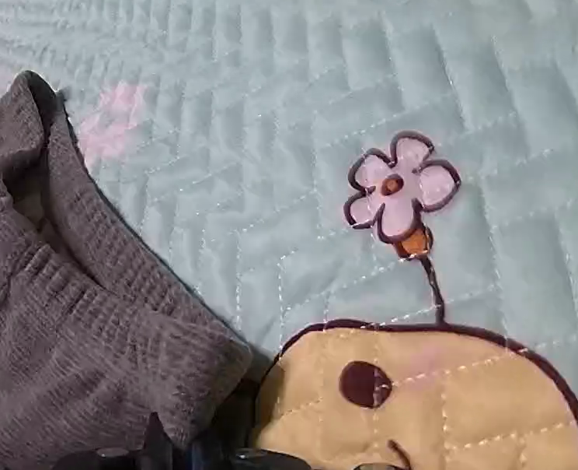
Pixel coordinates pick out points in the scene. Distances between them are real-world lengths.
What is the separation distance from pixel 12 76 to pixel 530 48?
0.357m

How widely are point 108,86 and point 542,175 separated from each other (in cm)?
20.5

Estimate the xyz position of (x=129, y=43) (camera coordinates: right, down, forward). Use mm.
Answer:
(-77, -98, 275)

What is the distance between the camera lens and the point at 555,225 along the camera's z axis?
0.391 ft

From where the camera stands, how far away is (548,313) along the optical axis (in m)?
0.111

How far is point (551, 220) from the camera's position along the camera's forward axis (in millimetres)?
120

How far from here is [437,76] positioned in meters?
0.156

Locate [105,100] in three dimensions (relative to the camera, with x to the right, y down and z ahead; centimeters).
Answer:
(-8.3, -6.4, 25.5)

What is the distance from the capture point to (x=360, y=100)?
0.167 meters

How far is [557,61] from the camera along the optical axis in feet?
0.453

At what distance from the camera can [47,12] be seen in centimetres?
40.3

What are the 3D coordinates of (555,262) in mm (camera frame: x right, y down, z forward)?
(58, 5, 115)

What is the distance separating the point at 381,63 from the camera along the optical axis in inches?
6.66

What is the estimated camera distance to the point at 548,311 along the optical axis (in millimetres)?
112
